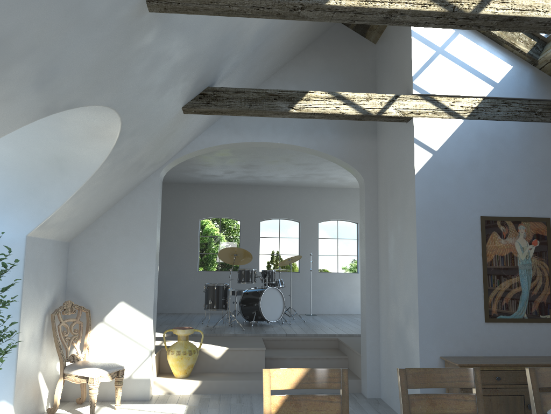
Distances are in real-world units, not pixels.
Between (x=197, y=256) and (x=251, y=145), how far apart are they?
525 cm

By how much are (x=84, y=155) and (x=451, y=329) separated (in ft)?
12.6

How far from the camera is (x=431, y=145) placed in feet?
16.0

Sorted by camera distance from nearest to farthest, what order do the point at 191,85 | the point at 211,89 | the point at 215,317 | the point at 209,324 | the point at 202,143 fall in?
1. the point at 191,85
2. the point at 211,89
3. the point at 202,143
4. the point at 209,324
5. the point at 215,317

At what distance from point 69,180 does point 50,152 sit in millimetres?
312

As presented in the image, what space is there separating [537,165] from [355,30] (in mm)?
2852

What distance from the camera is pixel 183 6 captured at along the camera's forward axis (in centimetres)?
288

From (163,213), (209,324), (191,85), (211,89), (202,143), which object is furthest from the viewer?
(163,213)

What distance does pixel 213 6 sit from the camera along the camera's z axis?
2.88 metres

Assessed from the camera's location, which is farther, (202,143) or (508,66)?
(202,143)

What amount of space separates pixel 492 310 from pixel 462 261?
0.55 meters

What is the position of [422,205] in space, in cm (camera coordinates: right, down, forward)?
(147, -2, 478)

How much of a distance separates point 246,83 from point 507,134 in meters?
2.91

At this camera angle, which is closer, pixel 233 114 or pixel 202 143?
pixel 233 114

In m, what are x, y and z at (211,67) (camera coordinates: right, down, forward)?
(-0.59, -1.29, 4.42)

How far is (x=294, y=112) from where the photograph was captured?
483 centimetres

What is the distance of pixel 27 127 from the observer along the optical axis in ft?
13.2

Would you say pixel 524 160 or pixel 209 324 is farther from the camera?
pixel 209 324

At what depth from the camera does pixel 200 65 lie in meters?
4.21

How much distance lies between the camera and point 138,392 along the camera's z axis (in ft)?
18.2

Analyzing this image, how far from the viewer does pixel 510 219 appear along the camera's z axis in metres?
4.83

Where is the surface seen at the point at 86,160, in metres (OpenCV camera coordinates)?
(-1.73, -0.42, 4.39)

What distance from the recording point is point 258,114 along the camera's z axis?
4.89 m
